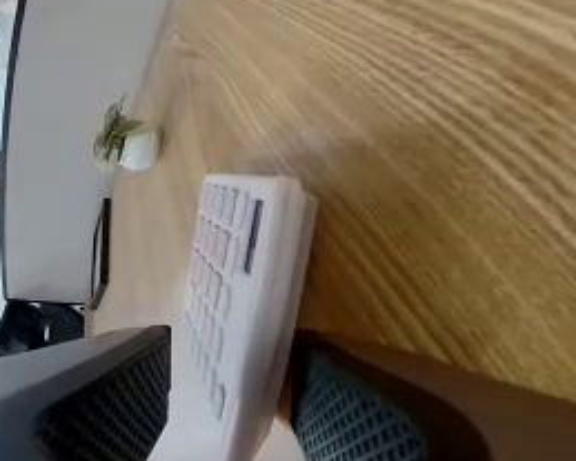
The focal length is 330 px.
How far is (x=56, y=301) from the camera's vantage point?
885mm

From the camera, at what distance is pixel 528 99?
8.0 centimetres

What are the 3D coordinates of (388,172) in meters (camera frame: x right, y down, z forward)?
(0.036, -0.020, 0.119)

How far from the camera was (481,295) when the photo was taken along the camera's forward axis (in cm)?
9.0

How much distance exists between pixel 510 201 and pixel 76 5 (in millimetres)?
625

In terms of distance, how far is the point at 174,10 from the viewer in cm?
42.3

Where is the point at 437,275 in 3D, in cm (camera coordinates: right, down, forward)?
(4.5, 1.4, 10.2)

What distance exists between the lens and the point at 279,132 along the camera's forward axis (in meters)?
0.17

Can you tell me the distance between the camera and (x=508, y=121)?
85 millimetres

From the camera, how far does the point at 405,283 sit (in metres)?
0.11

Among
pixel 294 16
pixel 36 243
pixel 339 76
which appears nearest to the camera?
pixel 339 76

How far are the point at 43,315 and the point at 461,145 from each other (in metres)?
1.23

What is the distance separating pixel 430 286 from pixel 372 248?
2.6 centimetres

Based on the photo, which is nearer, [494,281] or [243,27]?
[494,281]

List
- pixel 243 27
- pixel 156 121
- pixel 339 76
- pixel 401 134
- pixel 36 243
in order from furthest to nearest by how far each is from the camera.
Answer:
pixel 36 243, pixel 156 121, pixel 243 27, pixel 339 76, pixel 401 134

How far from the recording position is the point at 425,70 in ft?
0.35

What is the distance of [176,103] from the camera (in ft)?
1.11

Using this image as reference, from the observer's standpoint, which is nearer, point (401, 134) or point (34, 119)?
point (401, 134)

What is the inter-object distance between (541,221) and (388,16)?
3.76 inches

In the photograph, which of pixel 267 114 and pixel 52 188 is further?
pixel 52 188

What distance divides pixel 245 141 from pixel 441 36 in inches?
5.20

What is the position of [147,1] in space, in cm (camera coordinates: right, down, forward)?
(-22.7, -37.9, 44.6)

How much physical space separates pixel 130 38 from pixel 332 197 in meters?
0.55
